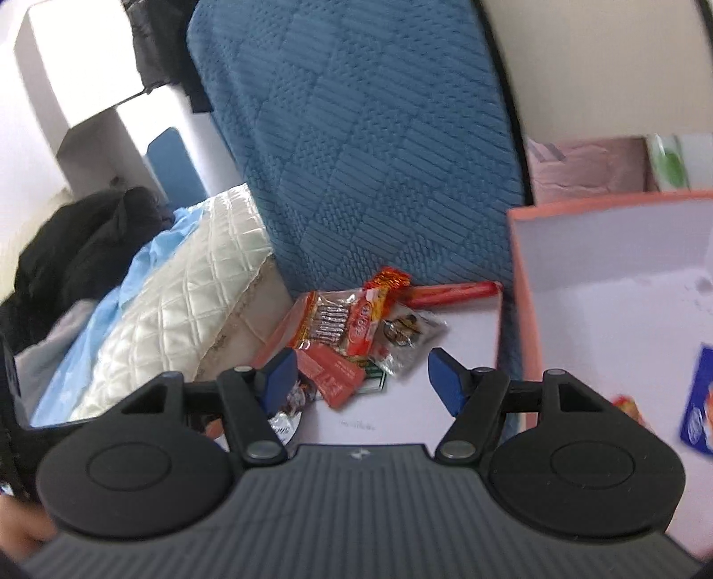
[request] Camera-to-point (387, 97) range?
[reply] approx. 0.294 meters
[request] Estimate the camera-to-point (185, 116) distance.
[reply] approx. 1.509 meters
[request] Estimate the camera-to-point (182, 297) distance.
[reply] approx. 0.388 meters
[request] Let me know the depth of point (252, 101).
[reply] approx. 0.343 meters
